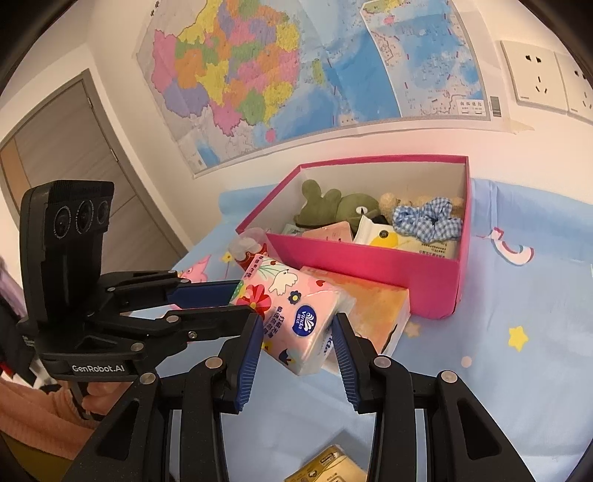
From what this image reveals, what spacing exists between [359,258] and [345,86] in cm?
26.7

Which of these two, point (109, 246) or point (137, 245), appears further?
point (137, 245)

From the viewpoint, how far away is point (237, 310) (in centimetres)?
12.2

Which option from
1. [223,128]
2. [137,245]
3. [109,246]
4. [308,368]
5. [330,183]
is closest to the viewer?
[308,368]

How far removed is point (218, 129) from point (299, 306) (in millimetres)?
570

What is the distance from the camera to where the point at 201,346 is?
29.7cm

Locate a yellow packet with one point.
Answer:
(326, 467)

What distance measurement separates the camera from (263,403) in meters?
0.201

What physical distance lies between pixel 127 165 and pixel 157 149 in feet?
1.663

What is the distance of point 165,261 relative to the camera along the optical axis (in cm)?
140.1

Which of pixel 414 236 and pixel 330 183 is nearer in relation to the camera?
pixel 414 236

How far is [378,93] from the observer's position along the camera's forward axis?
246mm

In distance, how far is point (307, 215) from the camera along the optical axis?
1.107 ft

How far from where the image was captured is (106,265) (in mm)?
1086

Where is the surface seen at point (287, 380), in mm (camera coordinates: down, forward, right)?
(125, 211, -11)

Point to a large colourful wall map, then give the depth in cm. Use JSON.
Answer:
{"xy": [297, 74], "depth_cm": 28.9}

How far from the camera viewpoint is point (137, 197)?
3.891 ft

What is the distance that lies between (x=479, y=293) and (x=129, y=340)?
29.2cm

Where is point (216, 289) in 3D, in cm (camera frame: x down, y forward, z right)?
(2.2, 15.5, -5.8)
